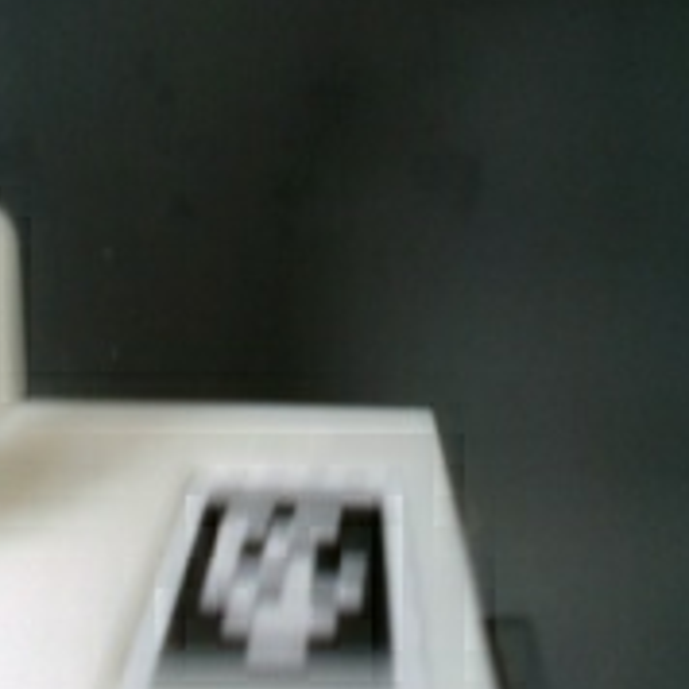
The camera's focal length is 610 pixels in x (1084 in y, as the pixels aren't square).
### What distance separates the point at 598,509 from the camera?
~14 centimeters

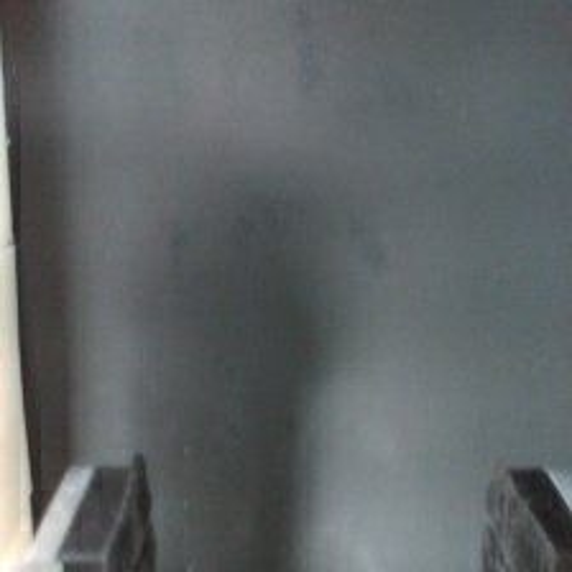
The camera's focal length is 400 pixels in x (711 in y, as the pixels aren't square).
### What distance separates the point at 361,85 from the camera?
~13 centimeters

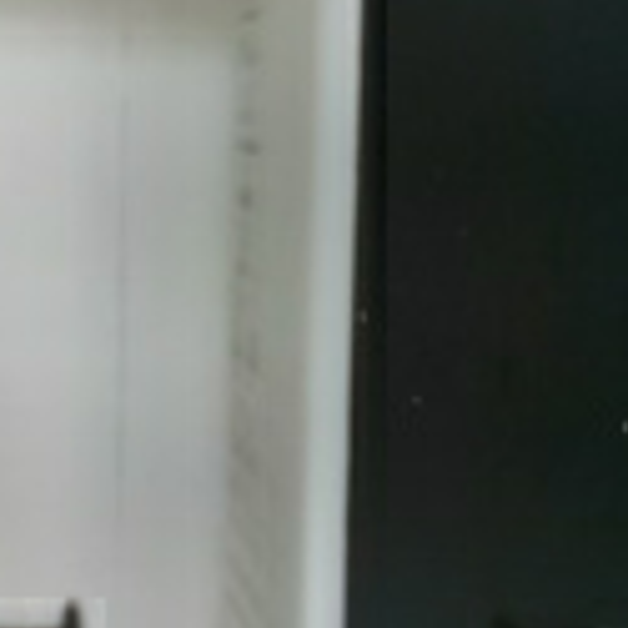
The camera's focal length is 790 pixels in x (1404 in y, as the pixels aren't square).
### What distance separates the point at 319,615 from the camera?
~22 centimeters

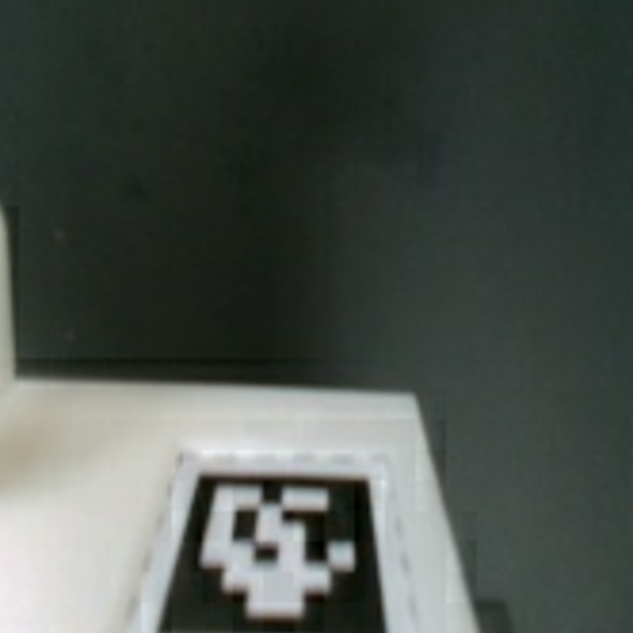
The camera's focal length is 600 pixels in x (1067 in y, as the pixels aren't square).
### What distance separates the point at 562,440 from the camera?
~14 centimeters

